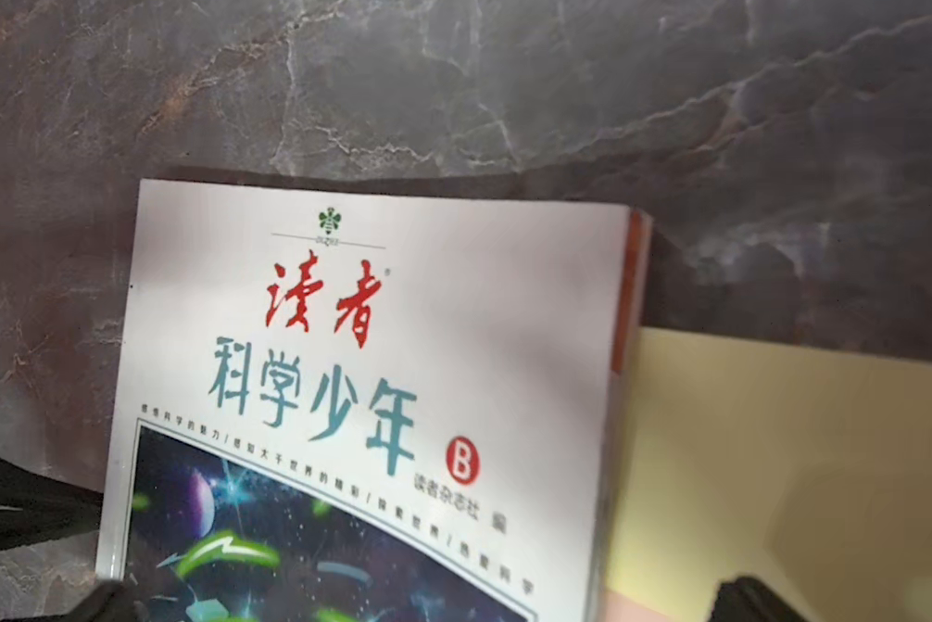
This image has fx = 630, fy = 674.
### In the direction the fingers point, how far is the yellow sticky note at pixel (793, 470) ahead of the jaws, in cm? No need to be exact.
3cm.

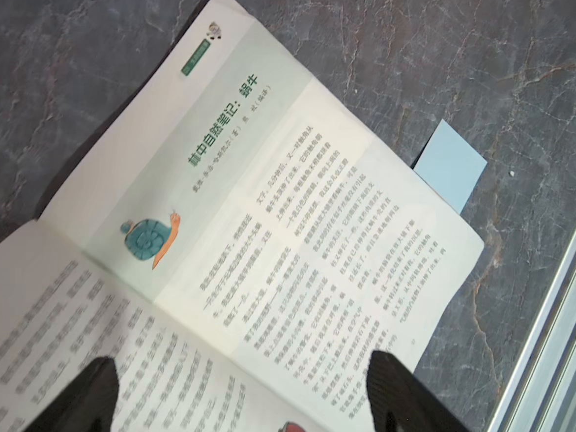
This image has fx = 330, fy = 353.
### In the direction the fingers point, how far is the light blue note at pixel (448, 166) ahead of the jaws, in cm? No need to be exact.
17cm.

